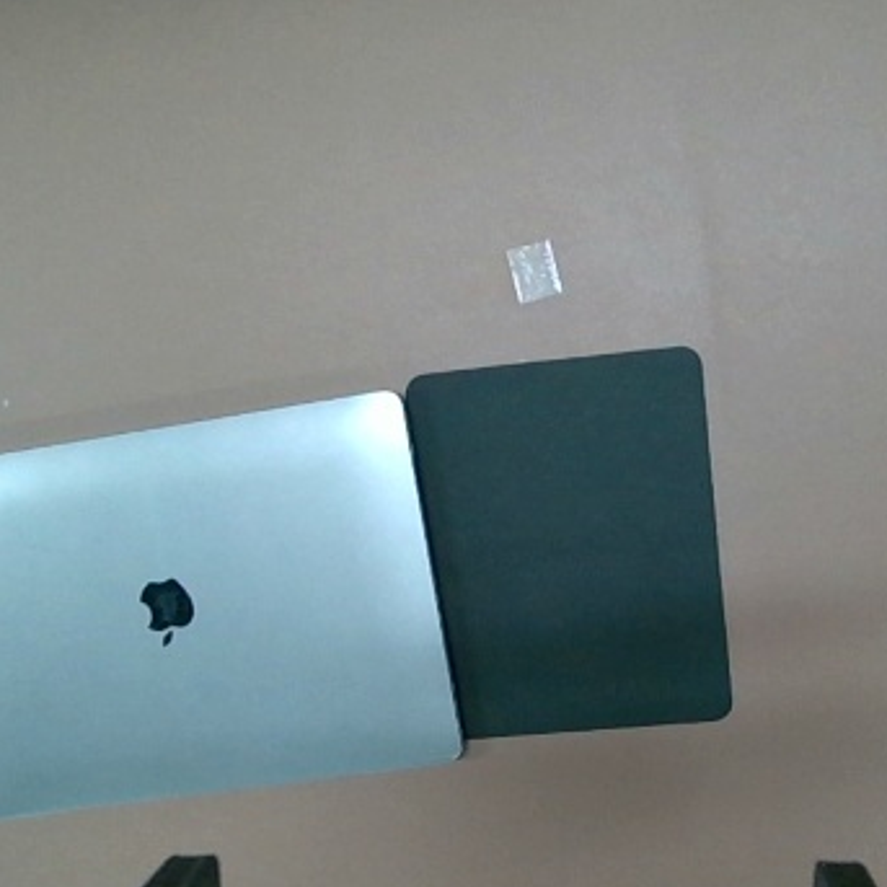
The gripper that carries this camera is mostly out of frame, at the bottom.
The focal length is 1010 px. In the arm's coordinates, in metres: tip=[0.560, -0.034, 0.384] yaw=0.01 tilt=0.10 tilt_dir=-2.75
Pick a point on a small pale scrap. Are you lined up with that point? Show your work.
Small pale scrap: pixel (536, 280)
Spot straight below the gripper: (630, 529)
Offset right in the picture ≈ -0.049 m
Offset up in the picture ≈ 0.135 m
Picture right, in the arm's axes = (cos(yaw), sin(yaw)) = (cos(0.01), sin(0.01)) = (1.000, 0.010)
Picture up, in the arm's axes = (-sin(yaw), cos(yaw)) = (-0.010, 1.000)
Move = offset right * picture right + offset up * picture up = -0.049 * (1.000, 0.010) + 0.135 * (-0.010, 1.000) = (-0.050, 0.135) m
Target = tip + move = (0.560, -0.034) + (-0.050, 0.135) = (0.510, 0.101) m
Distance to move = sqrt((-0.050)^2 + 0.135^2) = 0.144 m
Lined up (within 0.02 m)? 0.144 >= 0.02, so no
